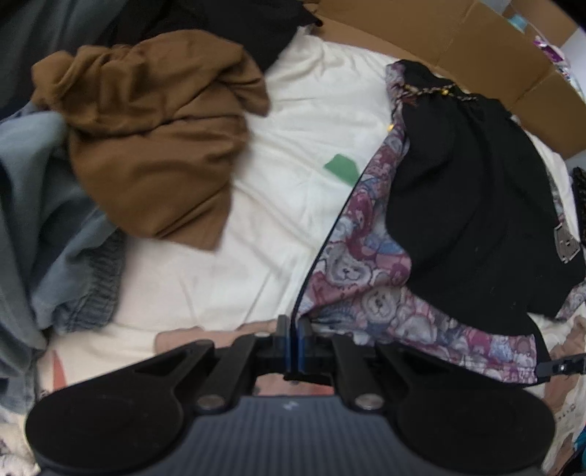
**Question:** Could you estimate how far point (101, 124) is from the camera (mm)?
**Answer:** 180 millimeters.

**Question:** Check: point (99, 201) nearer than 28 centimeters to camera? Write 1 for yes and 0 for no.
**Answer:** 1

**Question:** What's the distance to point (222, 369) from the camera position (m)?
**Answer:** 0.072 meters.

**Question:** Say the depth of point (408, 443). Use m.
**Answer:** 0.042 meters.

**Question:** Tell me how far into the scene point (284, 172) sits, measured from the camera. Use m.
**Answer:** 0.280 meters.

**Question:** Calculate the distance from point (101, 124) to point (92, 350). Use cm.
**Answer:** 22.4 centimeters.

